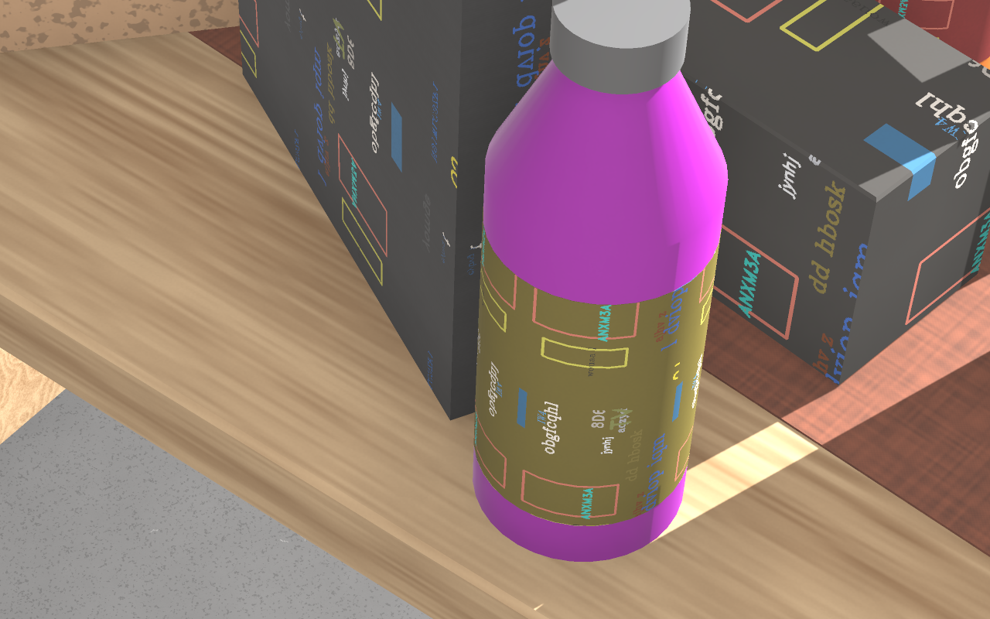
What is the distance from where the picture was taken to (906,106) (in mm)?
632

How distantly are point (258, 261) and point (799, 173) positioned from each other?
161 millimetres

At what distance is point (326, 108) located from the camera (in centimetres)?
66.5

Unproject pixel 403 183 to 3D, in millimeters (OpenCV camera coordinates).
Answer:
(-24, -33, 621)

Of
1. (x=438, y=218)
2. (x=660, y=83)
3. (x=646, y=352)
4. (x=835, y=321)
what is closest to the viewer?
(x=660, y=83)

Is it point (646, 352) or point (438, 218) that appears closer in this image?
point (646, 352)

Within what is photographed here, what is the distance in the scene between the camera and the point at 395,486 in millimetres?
631

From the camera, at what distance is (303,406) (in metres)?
0.649

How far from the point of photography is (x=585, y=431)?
578mm

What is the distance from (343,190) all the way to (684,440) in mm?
133

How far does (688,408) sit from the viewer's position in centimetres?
59.4

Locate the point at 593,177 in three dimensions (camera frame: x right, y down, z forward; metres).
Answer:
(0.022, -0.029, 0.528)

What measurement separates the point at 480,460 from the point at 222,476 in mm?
85

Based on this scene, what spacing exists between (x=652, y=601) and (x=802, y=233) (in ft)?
0.351

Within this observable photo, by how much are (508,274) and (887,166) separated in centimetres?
11.9

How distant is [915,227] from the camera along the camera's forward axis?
25.02 inches

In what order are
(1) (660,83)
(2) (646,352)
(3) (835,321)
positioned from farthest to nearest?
(3) (835,321), (2) (646,352), (1) (660,83)

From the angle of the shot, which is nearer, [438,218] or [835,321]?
[438,218]

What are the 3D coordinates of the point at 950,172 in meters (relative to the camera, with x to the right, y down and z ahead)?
(0.121, -0.036, 0.633)

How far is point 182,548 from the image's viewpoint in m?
1.562

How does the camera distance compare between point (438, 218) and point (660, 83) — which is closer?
point (660, 83)

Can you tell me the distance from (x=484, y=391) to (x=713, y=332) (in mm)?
101

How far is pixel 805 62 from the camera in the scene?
0.643 metres
